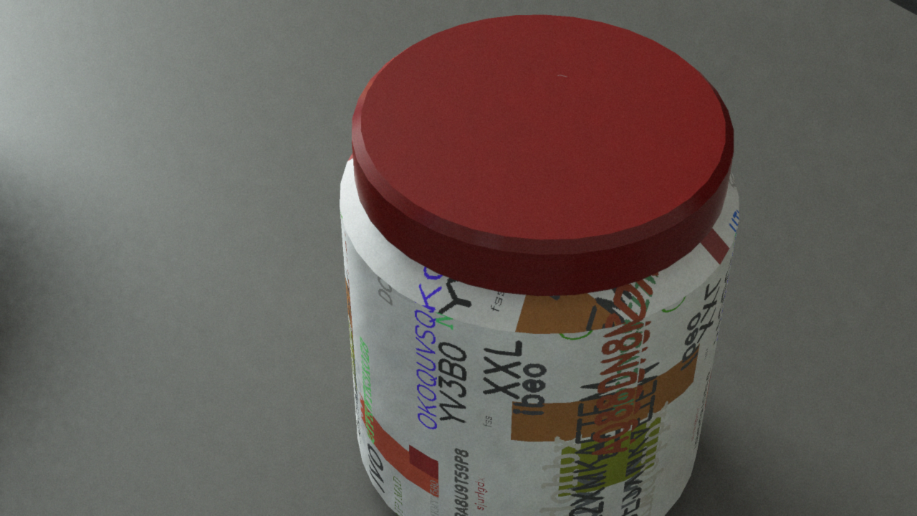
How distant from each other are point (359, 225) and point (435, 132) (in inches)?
0.99

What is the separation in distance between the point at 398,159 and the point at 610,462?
0.082 metres

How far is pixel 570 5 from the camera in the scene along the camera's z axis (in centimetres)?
51.1

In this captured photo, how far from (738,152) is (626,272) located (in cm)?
18.8

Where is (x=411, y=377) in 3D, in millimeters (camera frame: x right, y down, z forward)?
(-10, 25, 300)

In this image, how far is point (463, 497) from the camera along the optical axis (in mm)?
317

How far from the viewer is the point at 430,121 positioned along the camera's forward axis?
29.3 centimetres

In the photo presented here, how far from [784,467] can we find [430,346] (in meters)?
0.118

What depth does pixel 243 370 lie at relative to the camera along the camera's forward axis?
0.382m

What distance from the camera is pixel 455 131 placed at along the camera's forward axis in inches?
11.43

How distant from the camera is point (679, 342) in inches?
11.55

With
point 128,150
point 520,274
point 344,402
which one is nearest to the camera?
point 520,274

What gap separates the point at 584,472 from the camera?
308mm

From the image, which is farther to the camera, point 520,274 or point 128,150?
point 128,150

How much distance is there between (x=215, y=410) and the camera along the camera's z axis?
1.221 feet

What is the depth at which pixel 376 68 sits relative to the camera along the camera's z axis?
483 mm

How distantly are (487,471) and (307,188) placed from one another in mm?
155

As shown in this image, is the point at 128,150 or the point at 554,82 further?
the point at 128,150

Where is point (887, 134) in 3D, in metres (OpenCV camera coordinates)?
(0.138, -0.040, 0.457)

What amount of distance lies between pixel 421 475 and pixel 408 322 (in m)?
0.048

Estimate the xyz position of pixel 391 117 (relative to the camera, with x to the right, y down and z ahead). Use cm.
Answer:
(-1.4, -2.9, 29.4)

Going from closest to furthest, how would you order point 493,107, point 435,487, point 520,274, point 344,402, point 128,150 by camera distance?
point 520,274 < point 493,107 < point 435,487 < point 344,402 < point 128,150

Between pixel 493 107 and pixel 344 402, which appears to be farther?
pixel 344 402
